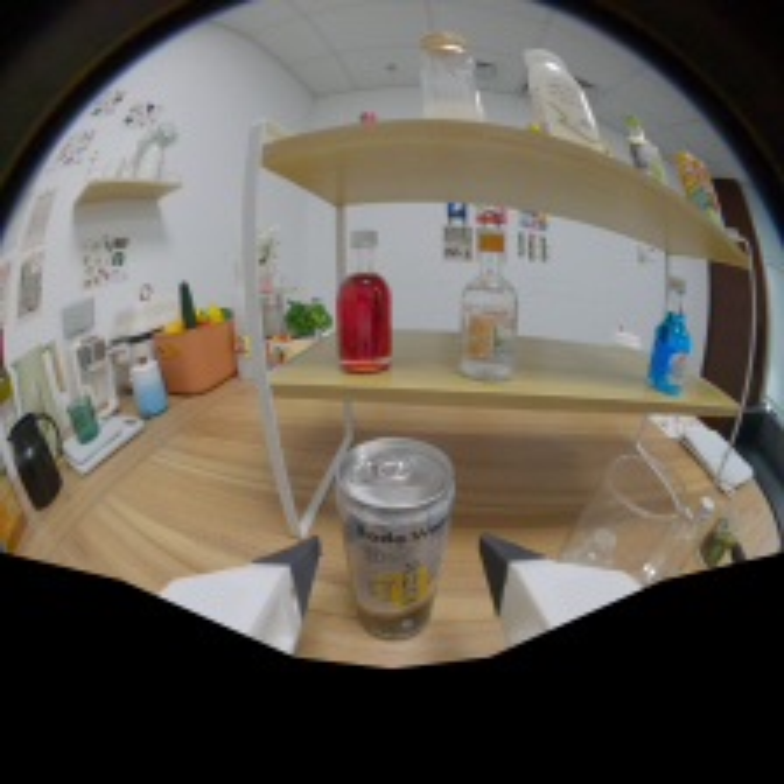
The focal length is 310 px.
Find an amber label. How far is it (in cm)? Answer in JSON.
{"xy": [488, 316], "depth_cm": 18.1}
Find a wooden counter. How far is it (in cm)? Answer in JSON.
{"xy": [194, 509], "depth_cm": 27.8}
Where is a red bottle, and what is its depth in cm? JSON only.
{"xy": [365, 306], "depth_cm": 19.4}
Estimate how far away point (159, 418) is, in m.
0.484
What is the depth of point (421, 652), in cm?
15.5
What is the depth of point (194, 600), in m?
0.058
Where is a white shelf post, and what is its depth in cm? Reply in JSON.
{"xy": [257, 351], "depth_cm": 18.8}
